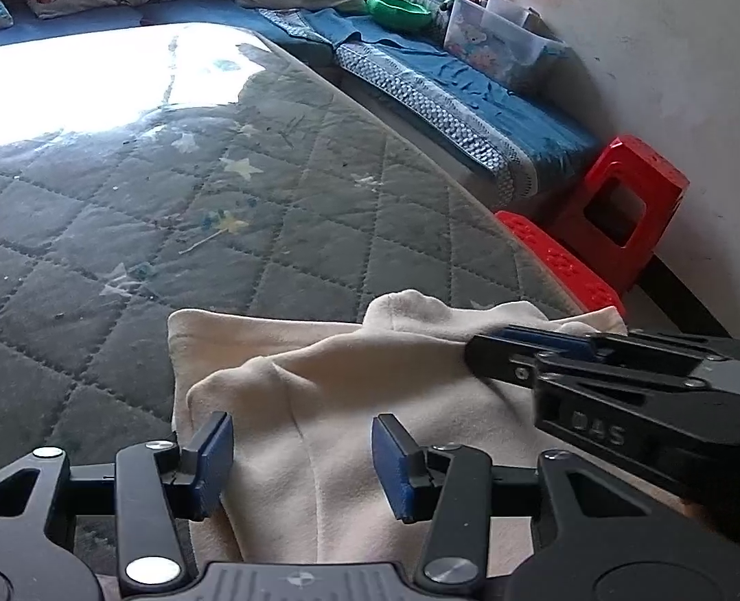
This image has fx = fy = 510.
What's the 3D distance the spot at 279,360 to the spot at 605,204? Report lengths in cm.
172.3 cm

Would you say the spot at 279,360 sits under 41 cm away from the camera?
yes

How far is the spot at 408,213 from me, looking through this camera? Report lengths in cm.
38.2 cm

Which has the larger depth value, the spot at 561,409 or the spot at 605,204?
the spot at 605,204

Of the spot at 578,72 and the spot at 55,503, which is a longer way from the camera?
the spot at 578,72

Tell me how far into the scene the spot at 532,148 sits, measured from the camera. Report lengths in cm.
142.7 cm

